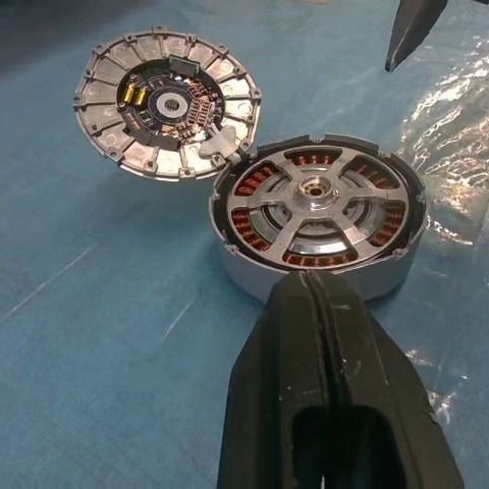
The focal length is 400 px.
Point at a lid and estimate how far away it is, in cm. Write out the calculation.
Pixel: (168, 104)
Edges: (79, 84), (255, 127)
Apparent size = sqrt((255 - 79)^2 + (127 - 84)^2) = 181 px
Physical size: about 9.1 cm
Depth = focal length * physical size / apparent size = 400 * 9.1 / 181 = 20.1 cm
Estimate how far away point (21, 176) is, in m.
0.266
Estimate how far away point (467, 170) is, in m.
0.233
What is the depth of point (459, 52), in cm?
34.4
